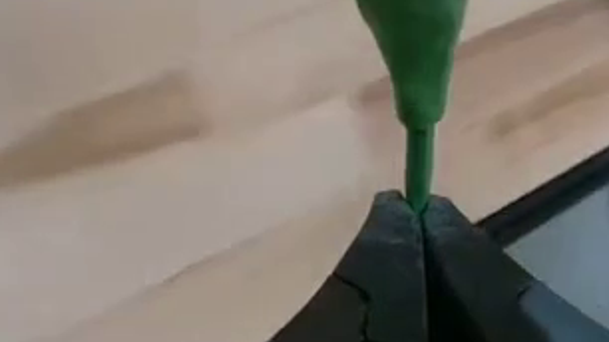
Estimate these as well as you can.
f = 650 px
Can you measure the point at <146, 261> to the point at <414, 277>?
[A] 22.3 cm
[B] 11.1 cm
A
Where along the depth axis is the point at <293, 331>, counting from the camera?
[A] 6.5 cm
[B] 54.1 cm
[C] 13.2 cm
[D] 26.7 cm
A
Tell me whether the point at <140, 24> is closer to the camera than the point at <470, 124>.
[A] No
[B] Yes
B
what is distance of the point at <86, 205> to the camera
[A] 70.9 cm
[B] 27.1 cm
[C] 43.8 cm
B
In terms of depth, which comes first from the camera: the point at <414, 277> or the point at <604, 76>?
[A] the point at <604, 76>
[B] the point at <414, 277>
B
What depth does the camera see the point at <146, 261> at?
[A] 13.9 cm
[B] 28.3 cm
B
